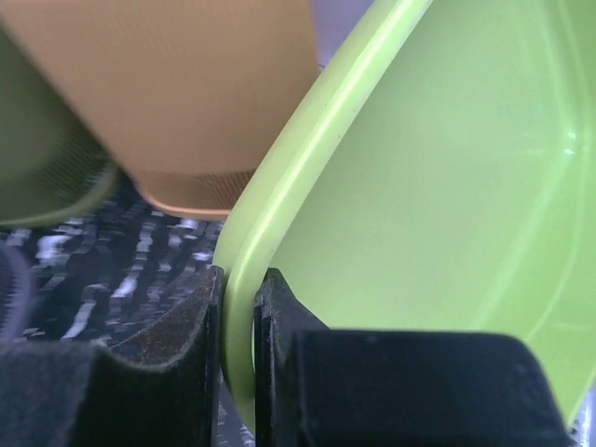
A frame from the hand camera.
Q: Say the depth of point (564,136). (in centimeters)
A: 29.5 cm.
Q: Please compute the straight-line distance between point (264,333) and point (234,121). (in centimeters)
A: 26.0 cm.
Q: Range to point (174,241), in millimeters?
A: 482 mm.
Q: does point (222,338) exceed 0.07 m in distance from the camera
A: Yes.
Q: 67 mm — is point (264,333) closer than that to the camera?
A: No.
